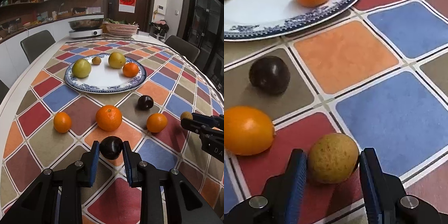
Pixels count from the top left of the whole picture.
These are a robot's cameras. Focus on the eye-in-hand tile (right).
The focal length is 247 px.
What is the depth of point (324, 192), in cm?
13.7
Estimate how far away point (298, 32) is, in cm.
22.2
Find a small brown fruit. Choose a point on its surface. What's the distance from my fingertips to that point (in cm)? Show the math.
Where the fingertips would meet: pixel (334, 157), depth ≈ 12.9 cm
Small brown fruit: pixel (332, 157), depth ≈ 11.5 cm
Forward = object depth - fingertip depth = 11.5 - 12.9 = -1.4 cm
Right of the fingertips ≈ -0.1 cm
Down from the fingertips ≈ -0.4 cm
Straight-line distance = sqrt(forward^2 + right^2 + down^2) = sqrt((-1.4)^2 + (-0.1)^2 + (-0.4)^2) = 1.5 cm
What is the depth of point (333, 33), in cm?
21.8
